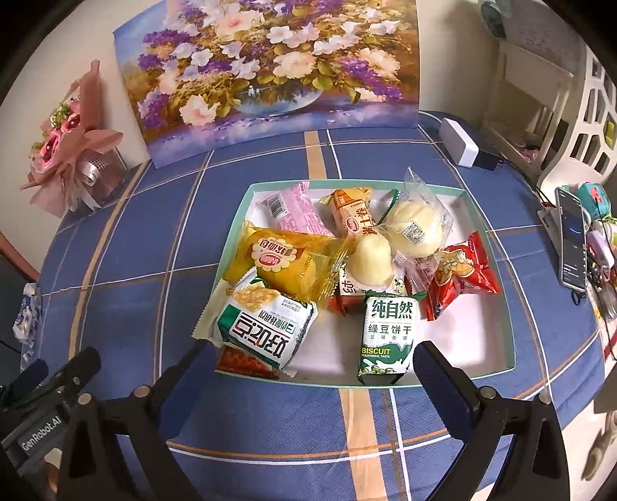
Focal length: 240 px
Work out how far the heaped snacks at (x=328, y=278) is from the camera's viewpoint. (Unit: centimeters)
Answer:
20.4 centimeters.
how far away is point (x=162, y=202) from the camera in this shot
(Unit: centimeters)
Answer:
35.1 centimeters.
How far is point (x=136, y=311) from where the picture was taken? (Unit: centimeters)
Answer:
24.6 centimeters.
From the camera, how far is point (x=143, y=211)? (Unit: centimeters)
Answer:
35.0 centimeters.
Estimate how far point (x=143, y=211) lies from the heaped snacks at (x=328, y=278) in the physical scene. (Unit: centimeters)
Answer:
37.9 centimeters.
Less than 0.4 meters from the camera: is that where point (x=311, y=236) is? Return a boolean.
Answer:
True
